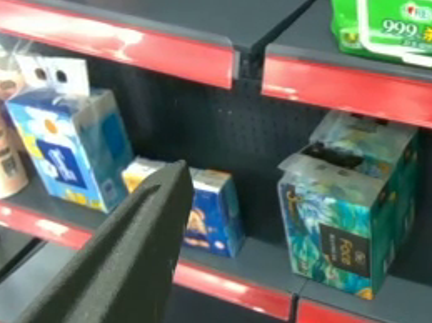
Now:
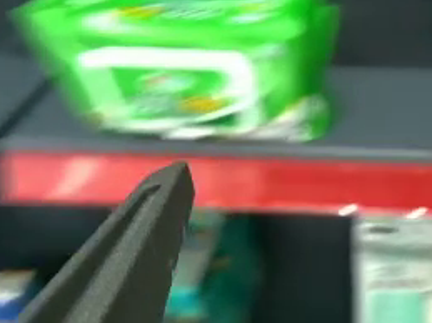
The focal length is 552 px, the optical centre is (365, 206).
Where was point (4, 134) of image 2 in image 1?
[272, 40]
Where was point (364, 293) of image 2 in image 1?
out of view
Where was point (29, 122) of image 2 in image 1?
[289, 35]
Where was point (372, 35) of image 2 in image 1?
out of view
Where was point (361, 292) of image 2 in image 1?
out of view
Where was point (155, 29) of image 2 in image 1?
out of view
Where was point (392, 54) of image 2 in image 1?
out of view
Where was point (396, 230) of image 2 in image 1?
out of view
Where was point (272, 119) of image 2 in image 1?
out of view
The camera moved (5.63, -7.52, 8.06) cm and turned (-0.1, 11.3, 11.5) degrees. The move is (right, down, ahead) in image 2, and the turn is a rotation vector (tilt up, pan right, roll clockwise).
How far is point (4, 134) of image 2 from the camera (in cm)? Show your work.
Match in image 1: (272, 40)
Lens distortion: small
Without the rotation = (272, 40) rotated by (0.1, -11.3, -11.5) degrees = (121, 63)
Shift in x = 121 - 4 = 117 px
Pixels from centre = 121 - 365 = -244 px
Depth = (focal length * move right - pixels from centre * move ahead) / shift = (552 * 5.63 - (-244) * 8.06) / 117 = (3107.76 - (-1966.64)) / 117 = 5074.4 / 117 = 43.4 cm
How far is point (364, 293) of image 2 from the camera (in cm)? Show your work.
Match in image 1: out of view, so can't triangulate
Depth by eye ≈ 69.2 cm
